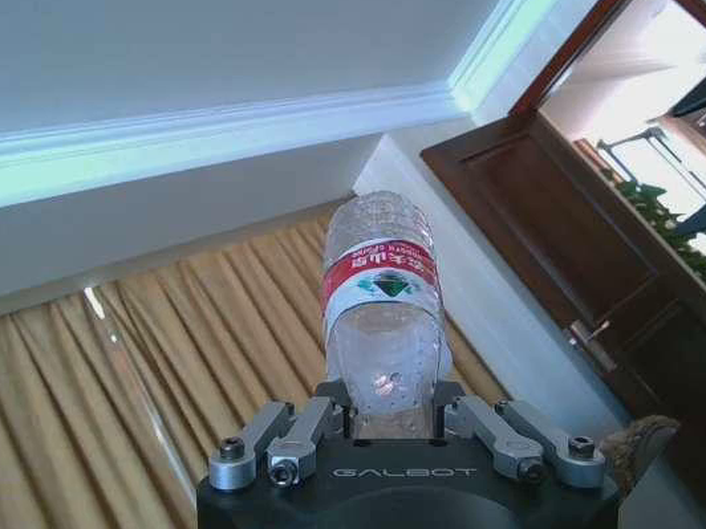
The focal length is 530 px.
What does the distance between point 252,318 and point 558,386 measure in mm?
1508

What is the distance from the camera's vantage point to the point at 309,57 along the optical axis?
7.375 ft

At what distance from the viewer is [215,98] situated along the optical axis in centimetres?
212.6

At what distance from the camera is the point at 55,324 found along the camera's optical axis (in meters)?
2.260

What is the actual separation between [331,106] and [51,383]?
1736 millimetres

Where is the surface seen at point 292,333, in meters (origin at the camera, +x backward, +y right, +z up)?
(-2.746, -0.316, -0.363)

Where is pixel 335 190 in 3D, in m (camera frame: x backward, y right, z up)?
(-2.932, -0.099, 0.413)

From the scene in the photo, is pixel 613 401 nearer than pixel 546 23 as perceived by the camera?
Yes

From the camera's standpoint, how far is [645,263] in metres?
2.433

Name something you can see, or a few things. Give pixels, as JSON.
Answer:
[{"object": "bottle", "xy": [384, 280]}]

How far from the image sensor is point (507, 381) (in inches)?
97.06

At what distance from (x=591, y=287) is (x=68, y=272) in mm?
2240

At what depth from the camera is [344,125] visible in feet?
8.219

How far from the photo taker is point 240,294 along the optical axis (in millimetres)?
2757

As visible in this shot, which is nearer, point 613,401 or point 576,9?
point 613,401

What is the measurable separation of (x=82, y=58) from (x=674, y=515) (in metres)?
2.736

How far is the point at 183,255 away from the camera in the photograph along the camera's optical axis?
2685 mm
